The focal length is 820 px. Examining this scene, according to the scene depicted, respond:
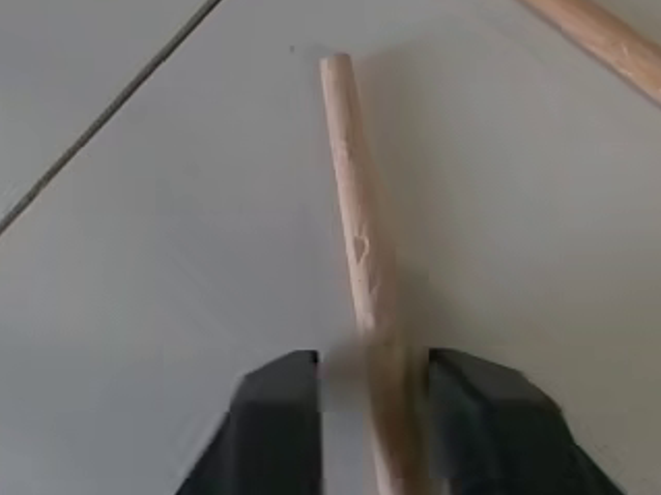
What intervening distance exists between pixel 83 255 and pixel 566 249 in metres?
0.066

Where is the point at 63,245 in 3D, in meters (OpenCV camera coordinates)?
(-0.038, 0.000, 0.116)

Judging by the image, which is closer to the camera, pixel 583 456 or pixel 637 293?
pixel 583 456

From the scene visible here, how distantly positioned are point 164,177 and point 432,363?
0.046 m

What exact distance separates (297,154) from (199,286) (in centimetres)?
2.3

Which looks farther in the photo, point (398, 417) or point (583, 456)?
point (398, 417)

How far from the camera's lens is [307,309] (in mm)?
109

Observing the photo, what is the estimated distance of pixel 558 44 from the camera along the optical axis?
0.381ft

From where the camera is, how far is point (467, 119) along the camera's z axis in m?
0.115

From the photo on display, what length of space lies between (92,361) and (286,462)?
0.049 m

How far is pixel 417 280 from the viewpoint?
0.358 feet

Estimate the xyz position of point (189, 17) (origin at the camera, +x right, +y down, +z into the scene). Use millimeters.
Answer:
(-21, -34, 123)

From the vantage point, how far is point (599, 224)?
110 millimetres

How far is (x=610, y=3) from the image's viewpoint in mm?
117

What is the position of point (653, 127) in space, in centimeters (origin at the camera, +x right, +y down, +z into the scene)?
(4.3, -1.6, 11.2)

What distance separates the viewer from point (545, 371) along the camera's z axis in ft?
0.344

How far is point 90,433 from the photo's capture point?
0.109 metres

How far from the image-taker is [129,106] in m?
0.120

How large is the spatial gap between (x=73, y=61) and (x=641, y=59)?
0.080 metres

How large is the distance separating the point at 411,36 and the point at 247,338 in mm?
48
